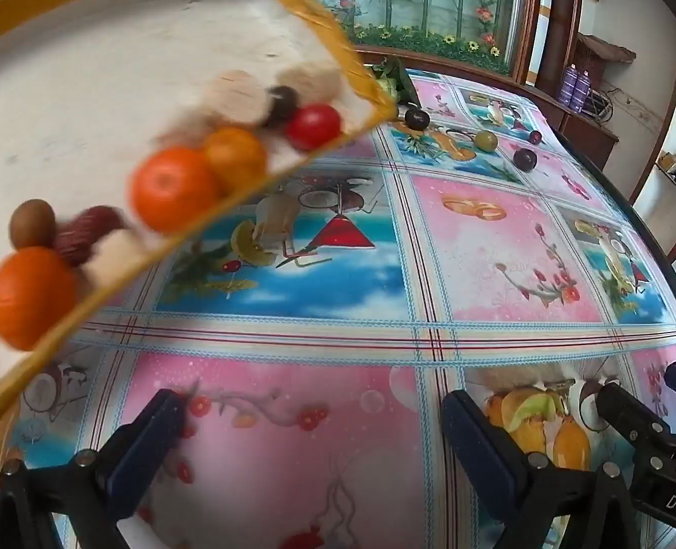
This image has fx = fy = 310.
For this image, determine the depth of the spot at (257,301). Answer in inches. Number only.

5.5

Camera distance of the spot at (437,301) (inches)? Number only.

5.8

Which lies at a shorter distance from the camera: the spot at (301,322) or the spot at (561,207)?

spot at (301,322)

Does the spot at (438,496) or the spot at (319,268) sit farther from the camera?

spot at (319,268)

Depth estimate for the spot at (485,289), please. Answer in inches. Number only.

6.1

